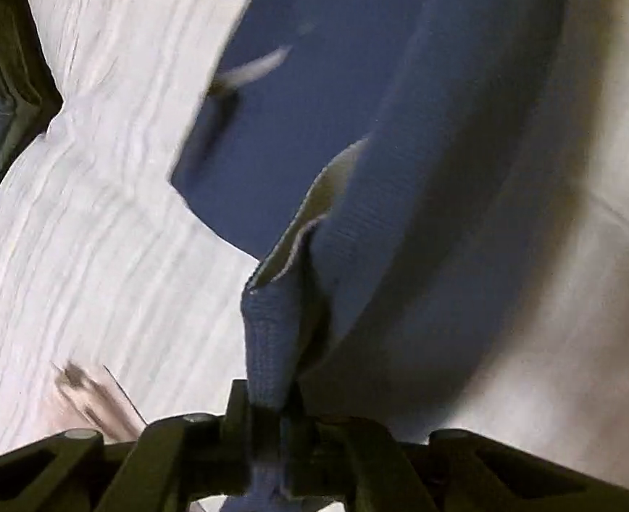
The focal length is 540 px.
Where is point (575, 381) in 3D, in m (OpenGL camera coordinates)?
(0.140, -0.065, -0.259)

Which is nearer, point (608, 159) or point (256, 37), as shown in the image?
point (608, 159)

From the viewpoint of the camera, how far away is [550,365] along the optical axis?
266mm

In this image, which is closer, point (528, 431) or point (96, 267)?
point (528, 431)

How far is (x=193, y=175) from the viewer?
0.416 meters

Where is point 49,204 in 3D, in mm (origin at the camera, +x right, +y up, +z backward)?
(-290, 59, -544)

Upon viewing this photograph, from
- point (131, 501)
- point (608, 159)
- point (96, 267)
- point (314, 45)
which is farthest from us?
point (96, 267)

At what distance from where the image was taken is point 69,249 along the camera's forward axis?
0.514 metres

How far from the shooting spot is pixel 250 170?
0.386m

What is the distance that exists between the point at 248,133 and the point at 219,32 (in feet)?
0.349

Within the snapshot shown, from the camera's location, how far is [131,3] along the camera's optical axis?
19.61 inches

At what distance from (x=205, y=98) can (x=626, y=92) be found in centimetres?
30.9

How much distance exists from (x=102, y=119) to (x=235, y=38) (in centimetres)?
18.7

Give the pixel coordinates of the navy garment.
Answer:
[422,106]

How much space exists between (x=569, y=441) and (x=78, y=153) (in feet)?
1.691

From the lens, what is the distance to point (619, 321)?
24.7 centimetres

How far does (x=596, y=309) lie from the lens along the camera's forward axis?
0.836 feet

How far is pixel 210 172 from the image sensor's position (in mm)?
407
